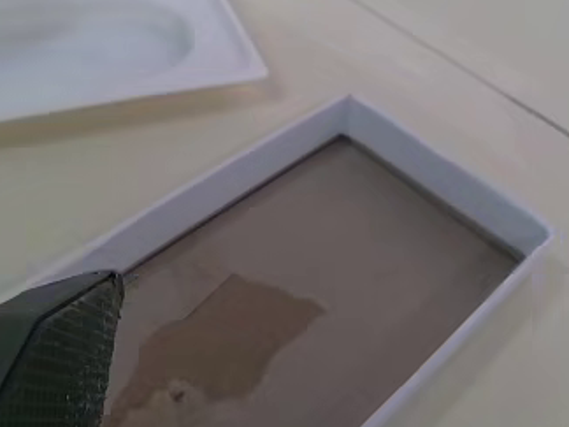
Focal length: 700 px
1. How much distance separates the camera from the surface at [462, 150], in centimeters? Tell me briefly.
The camera sees the surface at [462, 150] at a depth of 29.0 cm.
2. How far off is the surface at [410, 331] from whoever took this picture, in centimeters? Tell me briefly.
Along the camera's viewing axis, the surface at [410, 331] is 21.9 cm out.
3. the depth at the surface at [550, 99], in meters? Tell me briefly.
Relative to the camera, the surface at [550, 99] sits at a depth of 0.322 m.
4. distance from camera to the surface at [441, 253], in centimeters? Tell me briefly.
In camera coordinates, the surface at [441, 253] has a depth of 24.3 cm.
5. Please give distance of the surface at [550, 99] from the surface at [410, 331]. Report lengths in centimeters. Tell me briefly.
The surface at [550, 99] and the surface at [410, 331] are 16.1 cm apart.
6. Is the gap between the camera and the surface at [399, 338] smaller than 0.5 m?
yes
